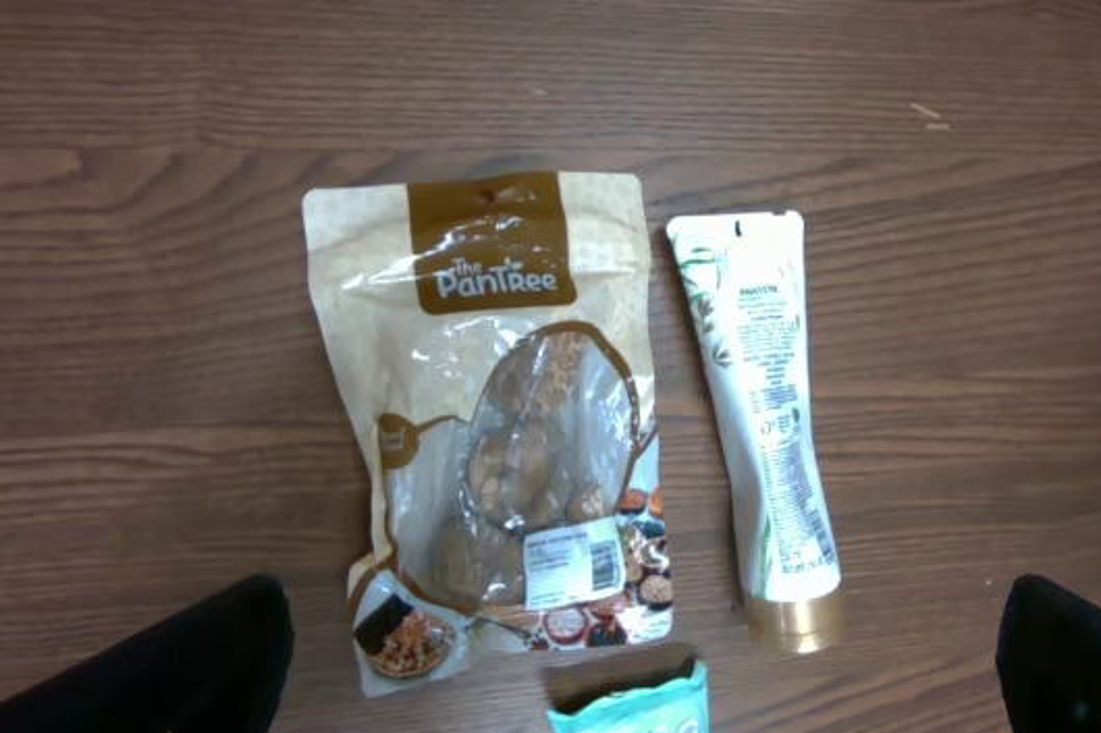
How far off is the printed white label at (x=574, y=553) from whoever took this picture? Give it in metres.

0.315 metres

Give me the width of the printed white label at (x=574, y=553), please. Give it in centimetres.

4.6 centimetres

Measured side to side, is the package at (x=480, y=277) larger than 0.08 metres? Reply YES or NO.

YES

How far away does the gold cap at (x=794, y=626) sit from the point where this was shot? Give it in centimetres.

31.0 centimetres

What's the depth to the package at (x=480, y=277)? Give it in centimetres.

29.6 centimetres

